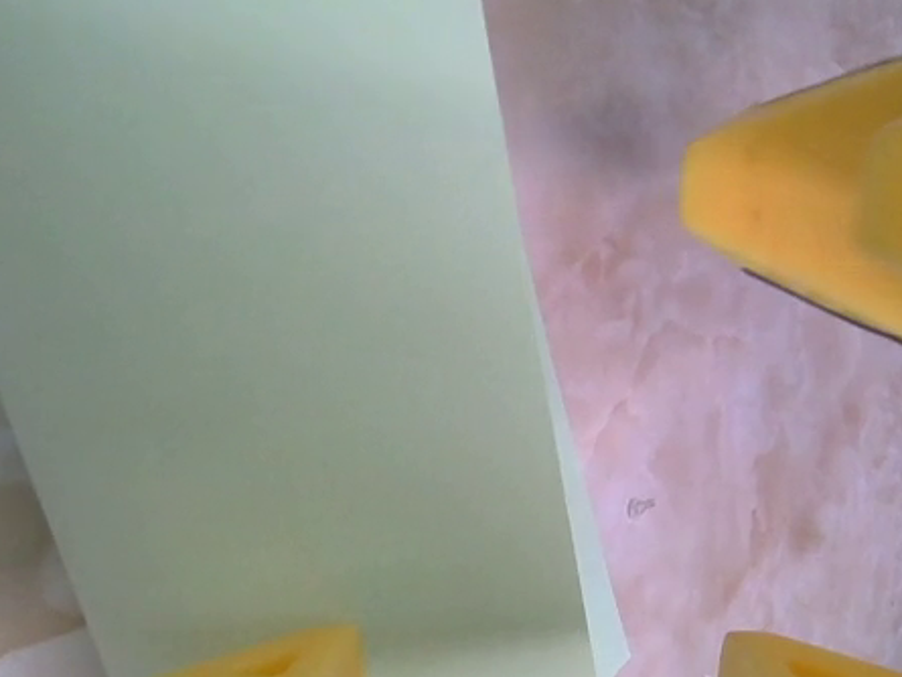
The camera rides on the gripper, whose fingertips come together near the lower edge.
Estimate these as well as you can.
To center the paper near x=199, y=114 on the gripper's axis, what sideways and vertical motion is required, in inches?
Left by 1.5 inches, then up by 2.3 inches.

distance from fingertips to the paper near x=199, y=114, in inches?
2.9 inches.

